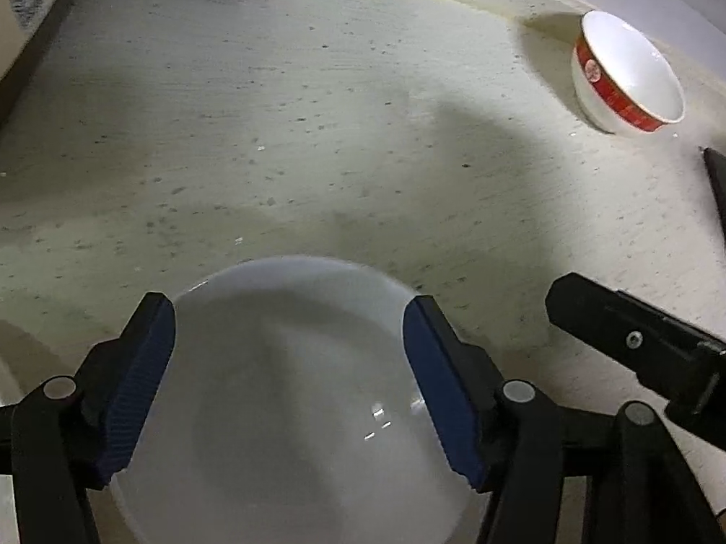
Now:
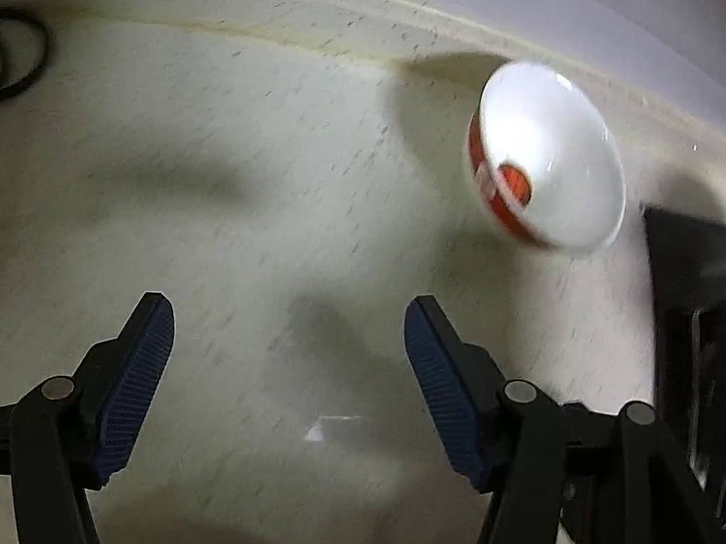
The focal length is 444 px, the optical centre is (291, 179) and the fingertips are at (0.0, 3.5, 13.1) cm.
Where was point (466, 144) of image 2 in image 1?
[575, 56]
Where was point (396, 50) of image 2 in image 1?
[518, 10]
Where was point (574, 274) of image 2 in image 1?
[656, 176]
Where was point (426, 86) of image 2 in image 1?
[539, 37]
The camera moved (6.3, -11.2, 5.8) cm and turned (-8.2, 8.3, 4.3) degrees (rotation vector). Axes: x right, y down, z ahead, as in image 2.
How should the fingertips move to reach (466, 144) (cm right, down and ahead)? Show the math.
In image 1: (575, 56)
Lens distortion: too large to triangulate
Depth ≈ 21.2 cm
Right of the camera ≈ 8.9 cm
Down from the camera ≈ -1.8 cm
From the fingertips = (right, down, depth) − fingertips = (8.9, -1.8, 21.2) − (0.0, 3.5, 13.1) = (8.9, -5.3, 8.1) cm
Is that point where the fingertips would close? no
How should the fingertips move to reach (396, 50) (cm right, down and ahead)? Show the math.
In image 1: (518, 10)
Lens distortion: too large to triangulate
Depth ≈ 23.0 cm
Right of the camera ≈ 5.7 cm
Down from the camera ≈ -7.0 cm
From the fingertips = (right, down, depth) − fingertips = (5.7, -7.0, 23.0) − (0.0, 3.5, 13.1) = (5.7, -10.5, 9.9) cm
Is that point where the fingertips would close? no
